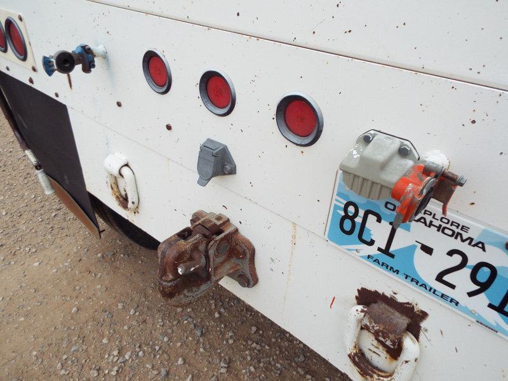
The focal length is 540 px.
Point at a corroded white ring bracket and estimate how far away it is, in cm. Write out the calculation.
Position in the image: (128, 178)
Edge pixels: (112, 154), (132, 209)
Span in the image = √((132 − 112)² + (209 − 154)²) = 59 px
Actual span ≈ 17.8 cm
Distance = focal length × actual span / span in the image = 540 × 17.8 / 59 = 162.9 cm
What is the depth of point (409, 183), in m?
0.95
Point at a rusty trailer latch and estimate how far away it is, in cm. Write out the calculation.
Position in the image: (203, 258)
Edge pixels: (159, 280), (246, 238)
Span in the image = √((246 − 159)² + (280 − 238)²) = 97 px
Actual span ≈ 25.3 cm
Distance = focal length × actual span / span in the image = 540 × 25.3 / 97 = 140.8 cm
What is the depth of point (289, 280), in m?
1.35
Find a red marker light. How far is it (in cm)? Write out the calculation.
Position in the image: (299, 119)
Edge pixels: (286, 94), (312, 144)
Span in the image = √((312 − 286)² + (144 − 94)²) = 56 px
Actual span ≈ 11.7 cm
Distance = focal length × actual span / span in the image = 540 × 11.7 / 56 = 112.8 cm
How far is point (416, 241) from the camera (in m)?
1.07
